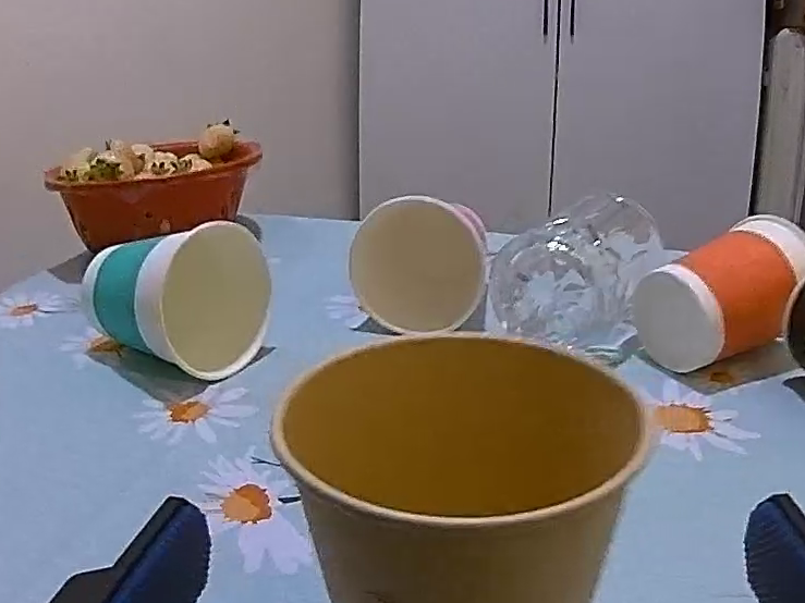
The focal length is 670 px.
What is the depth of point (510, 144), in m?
1.64
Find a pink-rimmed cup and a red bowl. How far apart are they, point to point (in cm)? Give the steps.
Pink-rimmed cup: at (421, 262), depth ≈ 35.9 cm
Red bowl: at (153, 192), depth ≈ 42.7 cm
Gap across the image ≈ 20.6 cm
Depth gap = 42.7 - 35.9 = 6.8 cm
Total distance = √(gap across the image² + depth gap²) = √(20.6² + 6.8²) = 21.7 cm
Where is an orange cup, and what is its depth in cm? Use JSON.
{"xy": [731, 307], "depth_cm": 30.9}
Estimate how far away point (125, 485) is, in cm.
22.8
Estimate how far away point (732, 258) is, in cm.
32.4
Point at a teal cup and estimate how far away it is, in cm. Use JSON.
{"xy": [182, 300], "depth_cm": 28.6}
